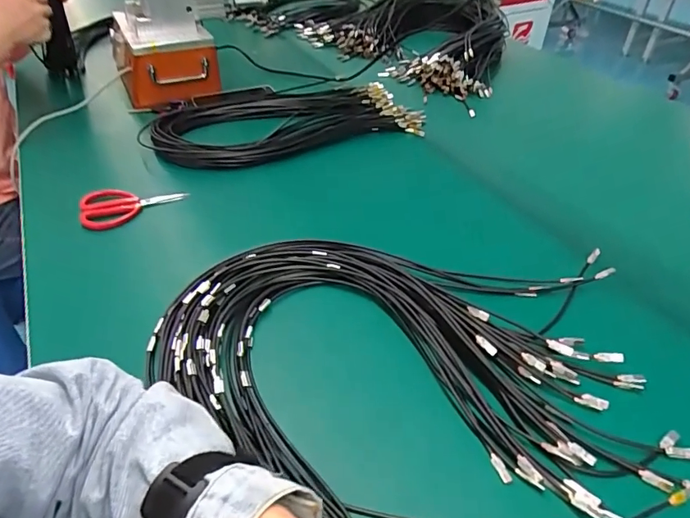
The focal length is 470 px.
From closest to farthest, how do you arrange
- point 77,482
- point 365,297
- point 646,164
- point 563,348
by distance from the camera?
point 77,482
point 563,348
point 365,297
point 646,164

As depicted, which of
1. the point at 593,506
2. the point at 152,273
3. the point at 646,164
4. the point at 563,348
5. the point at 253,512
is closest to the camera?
the point at 253,512

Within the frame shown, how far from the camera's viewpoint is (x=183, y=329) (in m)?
0.477

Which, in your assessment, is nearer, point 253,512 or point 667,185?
point 253,512

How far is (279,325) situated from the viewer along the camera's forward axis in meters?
0.531

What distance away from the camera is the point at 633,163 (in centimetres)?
117.2

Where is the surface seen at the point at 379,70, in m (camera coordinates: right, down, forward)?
(0.082, -0.442, 1.111)

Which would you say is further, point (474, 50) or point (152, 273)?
point (474, 50)

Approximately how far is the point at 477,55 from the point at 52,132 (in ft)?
3.001

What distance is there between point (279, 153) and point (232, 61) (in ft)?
1.593

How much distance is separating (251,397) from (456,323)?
214 mm

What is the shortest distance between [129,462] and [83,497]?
3.1cm

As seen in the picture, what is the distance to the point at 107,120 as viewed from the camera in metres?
0.932

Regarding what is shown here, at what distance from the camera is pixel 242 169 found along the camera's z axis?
768 mm

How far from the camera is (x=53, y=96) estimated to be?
1.058 m

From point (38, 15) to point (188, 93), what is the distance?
27.0 centimetres

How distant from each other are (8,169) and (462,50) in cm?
96.2

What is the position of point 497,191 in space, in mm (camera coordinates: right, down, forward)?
(302, -134, 938)

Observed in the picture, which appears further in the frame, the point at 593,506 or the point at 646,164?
the point at 646,164

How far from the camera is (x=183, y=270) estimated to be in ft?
2.829

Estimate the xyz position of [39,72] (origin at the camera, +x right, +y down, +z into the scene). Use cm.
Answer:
(-66.6, -40.7, 103.5)

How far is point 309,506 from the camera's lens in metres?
0.277

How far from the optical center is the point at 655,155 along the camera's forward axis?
3.791 ft
